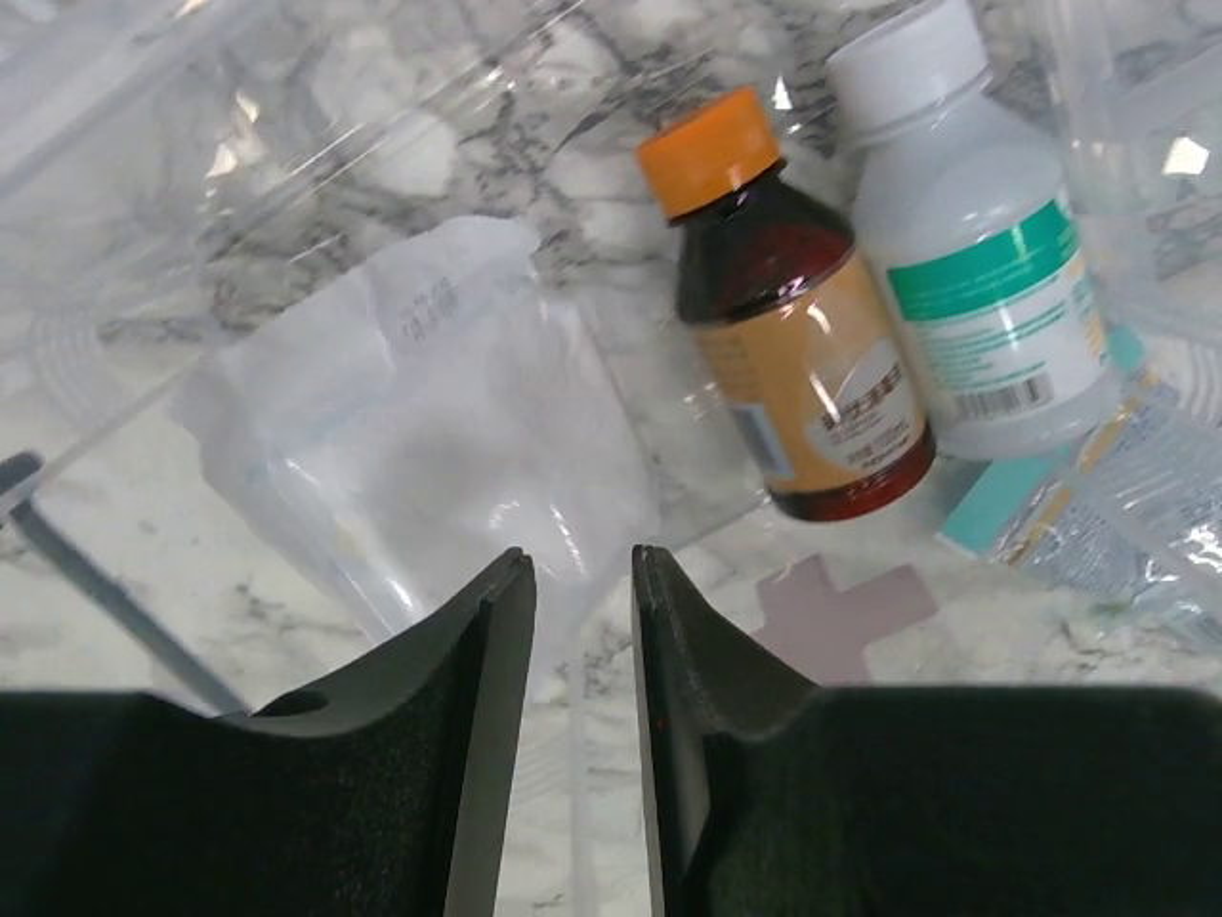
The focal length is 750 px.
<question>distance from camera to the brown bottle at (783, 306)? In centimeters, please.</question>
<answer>15.9 centimeters</answer>
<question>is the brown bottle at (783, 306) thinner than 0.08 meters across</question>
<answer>Yes</answer>
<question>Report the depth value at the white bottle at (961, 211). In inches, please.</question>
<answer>6.1 inches</answer>
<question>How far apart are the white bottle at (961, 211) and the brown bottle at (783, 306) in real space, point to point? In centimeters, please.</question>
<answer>4.1 centimeters</answer>
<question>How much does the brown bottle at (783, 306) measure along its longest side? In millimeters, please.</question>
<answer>99 millimeters</answer>
